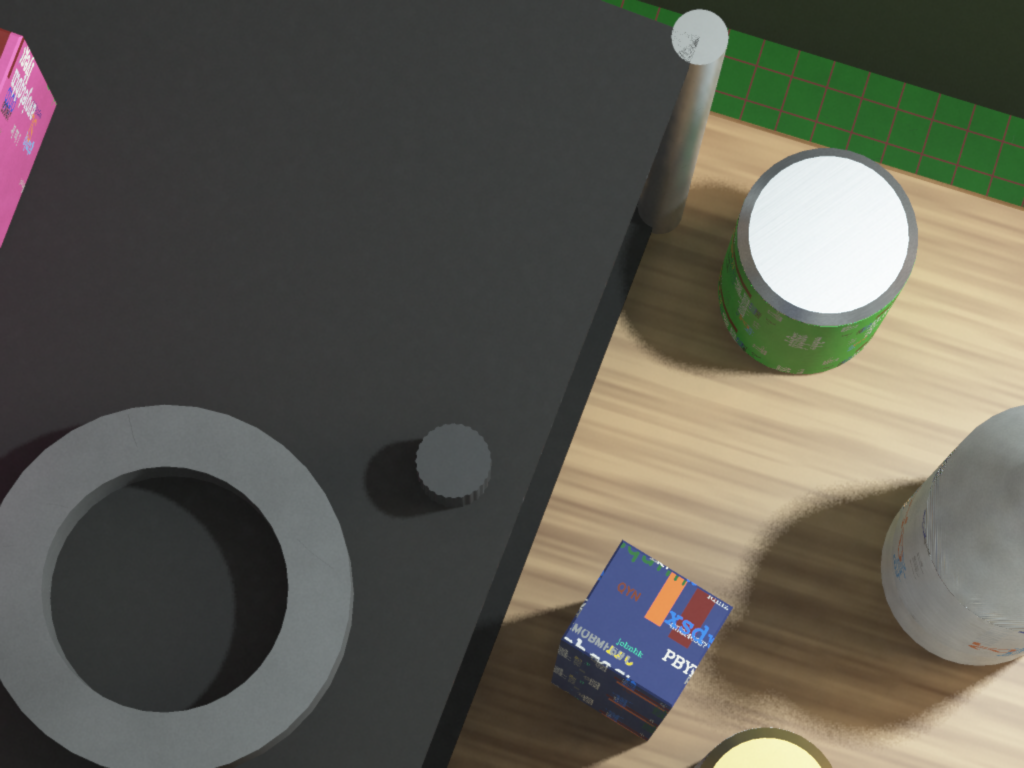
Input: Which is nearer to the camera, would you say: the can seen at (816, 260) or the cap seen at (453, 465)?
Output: cap
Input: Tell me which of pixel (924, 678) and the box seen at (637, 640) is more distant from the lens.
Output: pixel (924, 678)
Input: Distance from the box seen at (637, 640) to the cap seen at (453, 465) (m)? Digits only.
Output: 0.13
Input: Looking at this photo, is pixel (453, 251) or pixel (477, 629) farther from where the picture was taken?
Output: pixel (477, 629)
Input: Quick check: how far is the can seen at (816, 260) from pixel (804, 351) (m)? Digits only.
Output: 0.07
